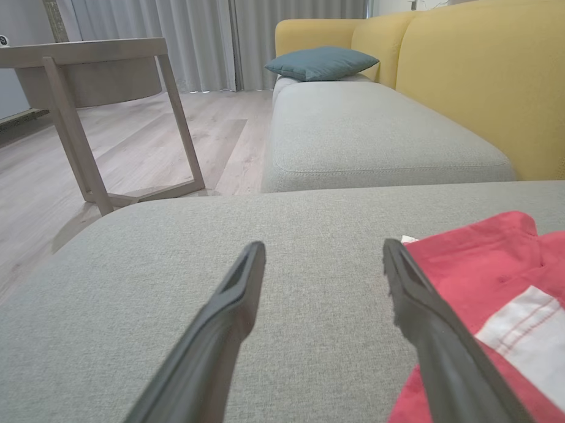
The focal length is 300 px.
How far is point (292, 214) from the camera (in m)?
0.377
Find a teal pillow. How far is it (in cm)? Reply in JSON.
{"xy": [326, 62], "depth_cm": 156.4}
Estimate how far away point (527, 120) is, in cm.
66.3
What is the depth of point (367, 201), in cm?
40.7
